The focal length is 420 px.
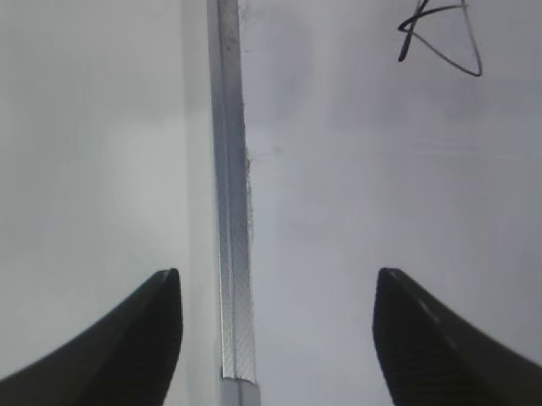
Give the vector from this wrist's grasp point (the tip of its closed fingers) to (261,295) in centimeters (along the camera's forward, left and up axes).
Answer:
(9.0, 0.7, -2.2)

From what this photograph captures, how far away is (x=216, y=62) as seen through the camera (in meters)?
0.221

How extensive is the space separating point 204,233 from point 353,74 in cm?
11.7

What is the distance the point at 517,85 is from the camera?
235 millimetres

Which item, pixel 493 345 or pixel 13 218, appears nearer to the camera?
pixel 493 345

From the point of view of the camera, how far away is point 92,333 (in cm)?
8.4

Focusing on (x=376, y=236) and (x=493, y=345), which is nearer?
(x=493, y=345)

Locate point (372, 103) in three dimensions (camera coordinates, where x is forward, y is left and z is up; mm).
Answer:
(226, -55, 46)

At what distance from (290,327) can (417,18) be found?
0.595 feet

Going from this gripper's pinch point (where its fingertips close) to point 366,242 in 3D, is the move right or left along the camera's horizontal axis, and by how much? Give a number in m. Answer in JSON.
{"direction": "right", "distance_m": 0.048}

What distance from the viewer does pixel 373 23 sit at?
230mm

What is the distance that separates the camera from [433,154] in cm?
22.6

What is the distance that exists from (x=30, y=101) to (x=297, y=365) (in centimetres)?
18.8

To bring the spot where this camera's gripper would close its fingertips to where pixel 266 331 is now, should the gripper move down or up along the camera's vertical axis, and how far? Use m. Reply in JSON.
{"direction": "down", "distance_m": 0.040}

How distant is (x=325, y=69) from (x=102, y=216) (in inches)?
5.51

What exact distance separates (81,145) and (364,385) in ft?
0.613

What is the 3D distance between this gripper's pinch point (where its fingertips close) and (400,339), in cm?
3.6

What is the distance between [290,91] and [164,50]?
69 mm

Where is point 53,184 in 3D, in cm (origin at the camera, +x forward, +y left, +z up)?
(20.9, 10.8, 0.2)

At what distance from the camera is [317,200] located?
0.717 ft

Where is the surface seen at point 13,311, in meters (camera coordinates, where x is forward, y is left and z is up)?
(0.202, 0.124, -0.059)

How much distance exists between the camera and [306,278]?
21.4 cm

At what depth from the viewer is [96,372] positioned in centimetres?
7.0

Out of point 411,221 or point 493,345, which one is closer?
point 493,345

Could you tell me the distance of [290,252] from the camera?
0.214 metres
